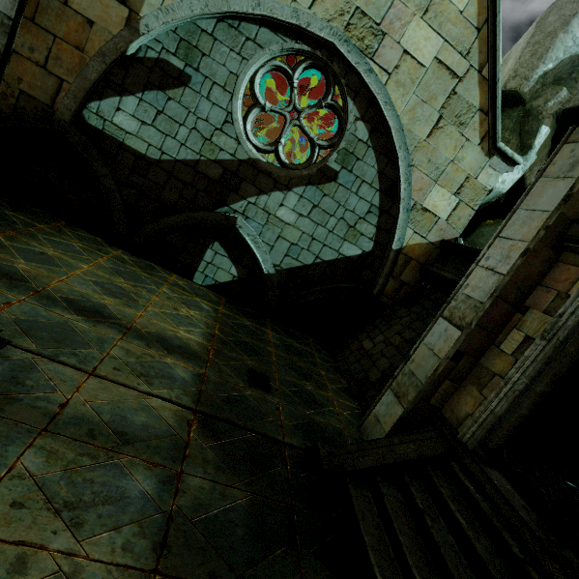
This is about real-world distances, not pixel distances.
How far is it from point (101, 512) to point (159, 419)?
1.21m

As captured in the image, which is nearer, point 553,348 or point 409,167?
point 553,348

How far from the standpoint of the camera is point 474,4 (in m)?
7.18

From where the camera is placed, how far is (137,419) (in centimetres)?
373

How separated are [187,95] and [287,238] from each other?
414cm

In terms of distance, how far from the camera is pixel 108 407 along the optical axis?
12.0 ft

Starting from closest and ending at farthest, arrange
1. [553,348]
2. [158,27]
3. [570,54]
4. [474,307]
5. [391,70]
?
[553,348]
[474,307]
[158,27]
[391,70]
[570,54]

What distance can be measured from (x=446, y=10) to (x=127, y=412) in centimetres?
1043

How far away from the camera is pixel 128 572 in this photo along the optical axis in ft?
8.09

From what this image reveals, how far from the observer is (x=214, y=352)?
5.92 meters

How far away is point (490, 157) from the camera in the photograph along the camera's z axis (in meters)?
8.39

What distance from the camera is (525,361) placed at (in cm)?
435

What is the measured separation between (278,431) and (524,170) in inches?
605

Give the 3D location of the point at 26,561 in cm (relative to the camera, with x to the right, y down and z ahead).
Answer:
(-185, 191, 224)

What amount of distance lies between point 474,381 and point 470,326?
3.05 feet

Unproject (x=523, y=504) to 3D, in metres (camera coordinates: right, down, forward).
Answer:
(2.90, 2.66, 3.87)

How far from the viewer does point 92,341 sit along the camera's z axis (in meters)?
4.48

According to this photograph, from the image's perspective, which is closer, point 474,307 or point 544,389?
point 544,389

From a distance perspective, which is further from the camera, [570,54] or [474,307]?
[570,54]

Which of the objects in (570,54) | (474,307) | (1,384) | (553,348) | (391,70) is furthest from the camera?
(570,54)

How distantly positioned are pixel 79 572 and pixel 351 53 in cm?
957

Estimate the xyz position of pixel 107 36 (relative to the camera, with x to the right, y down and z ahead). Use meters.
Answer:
(-3.92, -5.47, 6.59)

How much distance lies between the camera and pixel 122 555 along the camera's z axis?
2.54 metres
